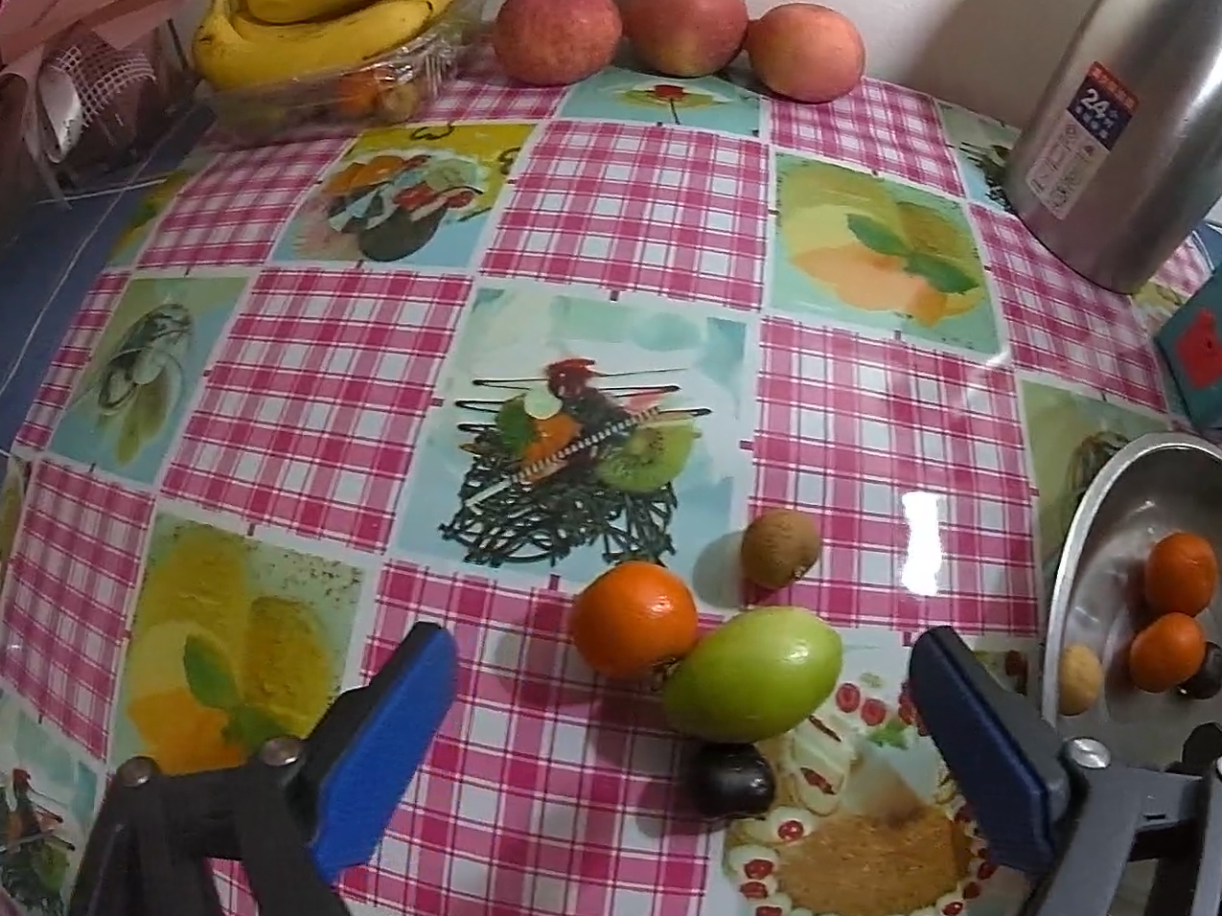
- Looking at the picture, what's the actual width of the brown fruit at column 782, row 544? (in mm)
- around 25 millimetres
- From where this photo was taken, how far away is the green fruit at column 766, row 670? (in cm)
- around 15.0 centimetres
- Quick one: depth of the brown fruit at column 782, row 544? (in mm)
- around 177 millimetres
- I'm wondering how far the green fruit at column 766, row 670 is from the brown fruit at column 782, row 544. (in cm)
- around 4.1 centimetres
